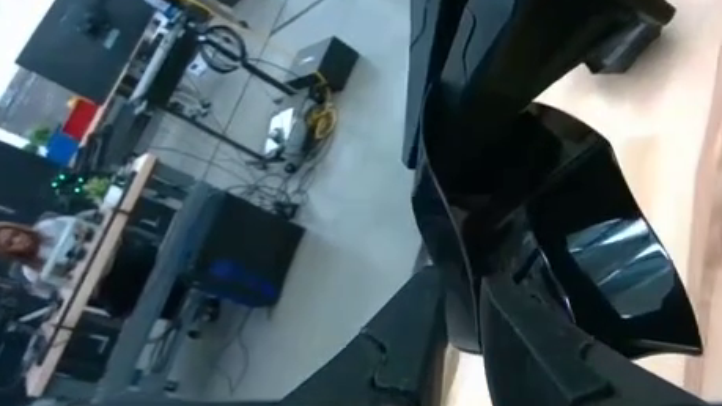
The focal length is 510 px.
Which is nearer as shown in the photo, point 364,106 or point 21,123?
point 364,106

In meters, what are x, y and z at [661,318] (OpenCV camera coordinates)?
(0.086, 0.033, 0.137)

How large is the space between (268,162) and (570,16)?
3381 mm

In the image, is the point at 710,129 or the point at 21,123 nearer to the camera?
the point at 710,129

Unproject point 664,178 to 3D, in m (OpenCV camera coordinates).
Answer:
(0.247, -0.020, 0.389)

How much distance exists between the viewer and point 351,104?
3.118 meters

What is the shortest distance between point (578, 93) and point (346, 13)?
3607mm

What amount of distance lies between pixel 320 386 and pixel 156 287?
2.891 metres

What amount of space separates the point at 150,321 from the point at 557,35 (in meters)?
2.936

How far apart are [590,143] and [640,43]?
37.6cm

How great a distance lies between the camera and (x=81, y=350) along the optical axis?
2.640 m

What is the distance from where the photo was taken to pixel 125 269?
111.86 inches

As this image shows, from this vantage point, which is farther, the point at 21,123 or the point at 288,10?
the point at 288,10

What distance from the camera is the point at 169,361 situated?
3059 mm

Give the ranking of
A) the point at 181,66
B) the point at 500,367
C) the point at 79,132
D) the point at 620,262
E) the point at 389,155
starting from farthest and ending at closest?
the point at 79,132 > the point at 181,66 > the point at 389,155 > the point at 620,262 > the point at 500,367

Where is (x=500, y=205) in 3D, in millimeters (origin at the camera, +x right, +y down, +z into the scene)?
(44, 1, 157)

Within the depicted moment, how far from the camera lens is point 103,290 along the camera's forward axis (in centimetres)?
277.3

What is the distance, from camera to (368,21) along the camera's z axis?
3469mm

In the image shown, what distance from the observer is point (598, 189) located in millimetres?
154

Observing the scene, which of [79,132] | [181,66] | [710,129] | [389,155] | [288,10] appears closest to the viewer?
[710,129]

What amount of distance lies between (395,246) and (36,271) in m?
1.916

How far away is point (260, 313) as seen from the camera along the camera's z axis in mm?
2869

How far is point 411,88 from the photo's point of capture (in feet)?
0.501
